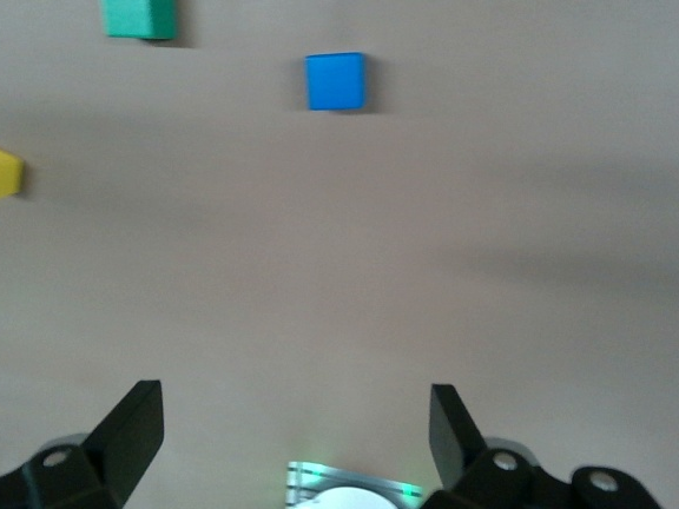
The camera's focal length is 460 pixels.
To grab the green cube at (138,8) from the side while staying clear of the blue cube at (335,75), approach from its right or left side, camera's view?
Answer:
left
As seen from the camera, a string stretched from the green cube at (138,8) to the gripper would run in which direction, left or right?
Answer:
right
